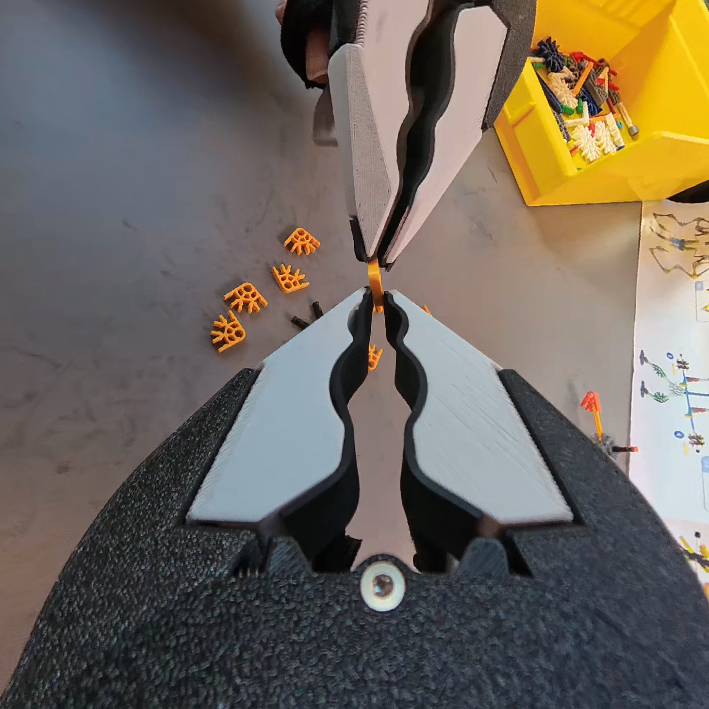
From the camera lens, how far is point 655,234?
1.322 ft

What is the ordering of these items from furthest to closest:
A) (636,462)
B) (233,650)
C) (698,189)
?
1. (698,189)
2. (636,462)
3. (233,650)

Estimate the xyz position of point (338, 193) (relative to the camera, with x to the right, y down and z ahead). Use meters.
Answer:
(-0.008, -0.098, 0.231)

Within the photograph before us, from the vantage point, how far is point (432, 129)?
13.2cm

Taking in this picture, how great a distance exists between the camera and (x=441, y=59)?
134 mm

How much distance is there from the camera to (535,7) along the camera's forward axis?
0.473ft

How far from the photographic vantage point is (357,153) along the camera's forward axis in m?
0.12

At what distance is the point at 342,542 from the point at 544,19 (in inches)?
19.33

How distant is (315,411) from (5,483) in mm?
125

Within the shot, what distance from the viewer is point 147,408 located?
16.4 cm

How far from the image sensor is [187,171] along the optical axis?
19.4 cm

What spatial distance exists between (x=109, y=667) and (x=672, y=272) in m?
0.51

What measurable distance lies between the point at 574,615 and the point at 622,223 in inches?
17.69

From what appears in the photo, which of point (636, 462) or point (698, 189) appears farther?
point (698, 189)

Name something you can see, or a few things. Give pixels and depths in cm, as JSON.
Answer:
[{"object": "connector", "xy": [374, 279], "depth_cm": 13.9}]

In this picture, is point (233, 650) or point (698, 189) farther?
point (698, 189)

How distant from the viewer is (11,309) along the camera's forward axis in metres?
0.15

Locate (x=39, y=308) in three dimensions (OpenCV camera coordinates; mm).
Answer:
(-118, -19, 157)
